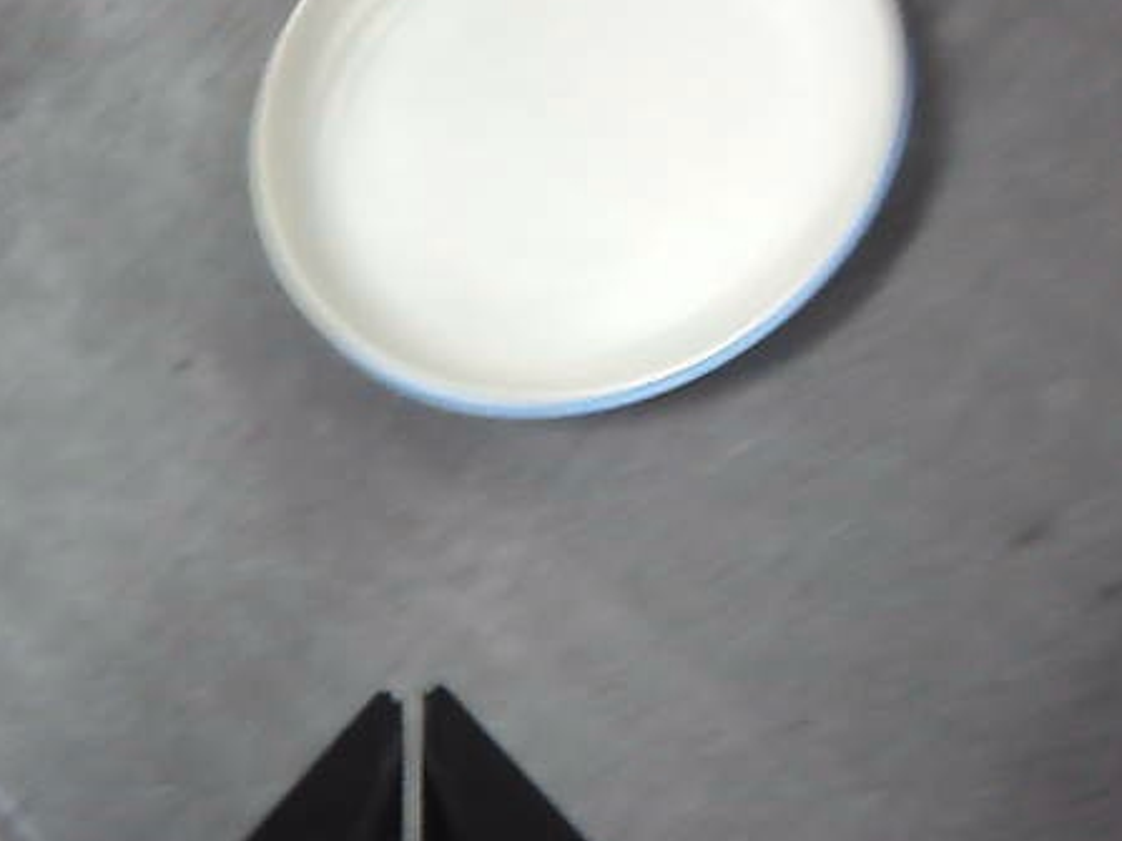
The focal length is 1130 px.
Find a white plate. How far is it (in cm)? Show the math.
Location: (578, 119)
Edge pixels: (252, 136), (902, 136)
Span in the image = 902 − 252 = 650 px
True span ≈ 20.8 cm
Depth = focal length × true span ÷ span in the image = 1130 × 20.8 ÷ 650 = 36.2 cm
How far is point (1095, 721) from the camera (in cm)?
28.6
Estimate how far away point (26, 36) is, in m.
0.499
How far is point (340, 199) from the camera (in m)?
0.403
